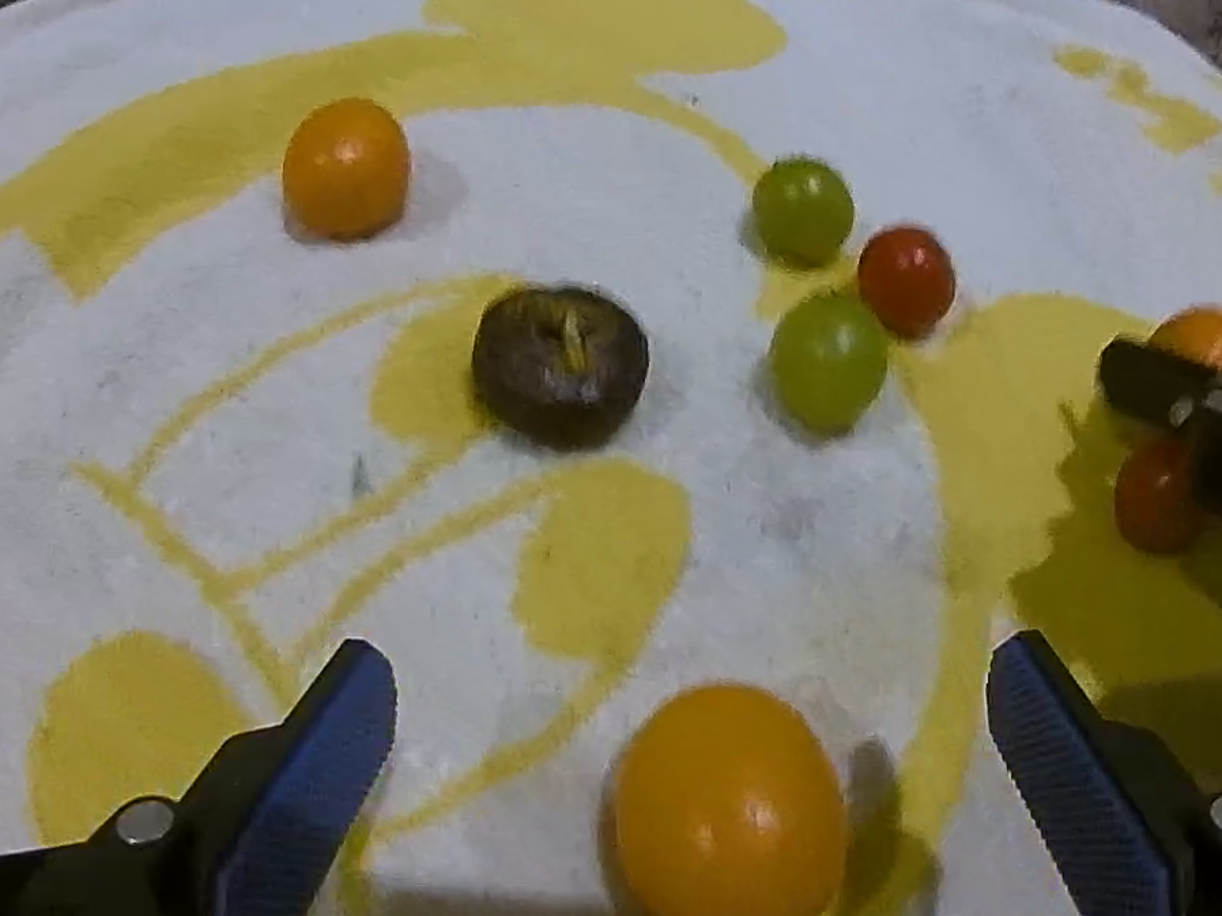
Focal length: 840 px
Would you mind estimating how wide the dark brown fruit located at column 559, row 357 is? 0.038 metres.
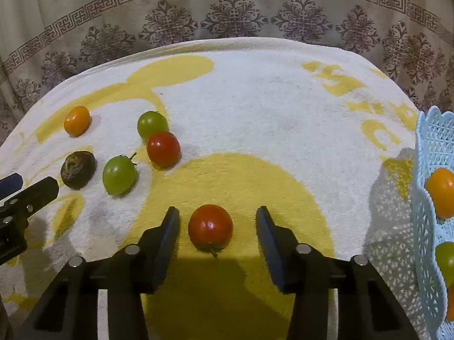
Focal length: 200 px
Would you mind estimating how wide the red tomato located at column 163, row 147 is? 0.027 metres.
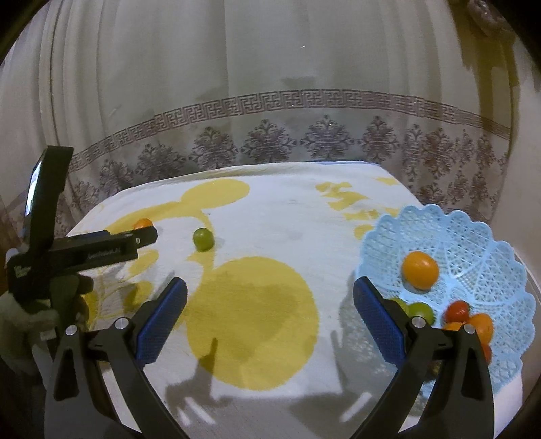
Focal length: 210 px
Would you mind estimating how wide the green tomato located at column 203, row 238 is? 0.029 metres.
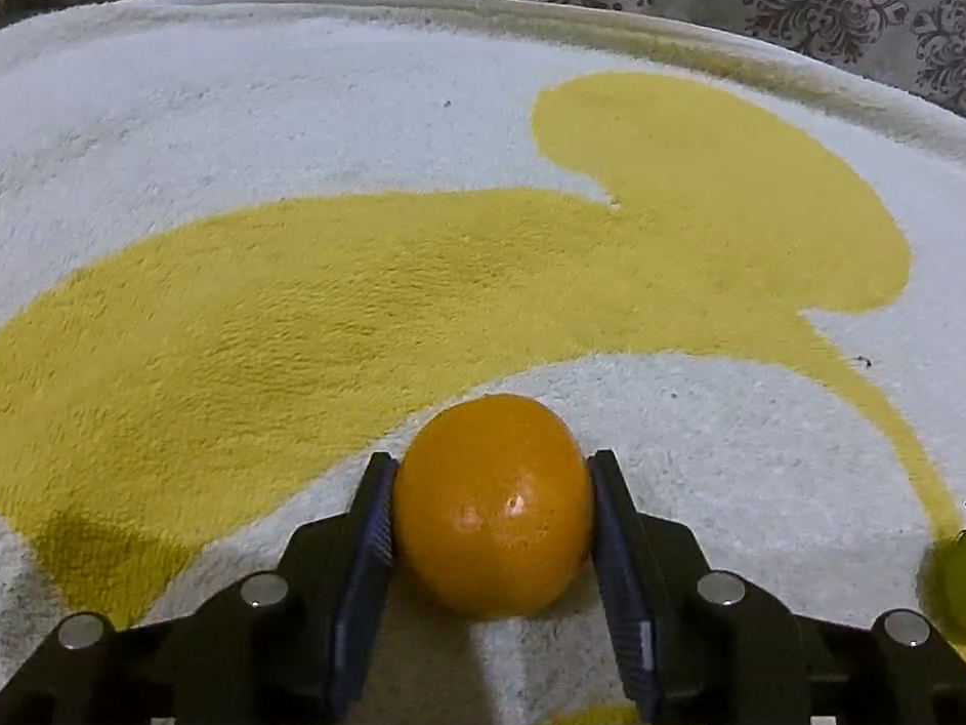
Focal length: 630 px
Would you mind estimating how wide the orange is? 0.035 metres.
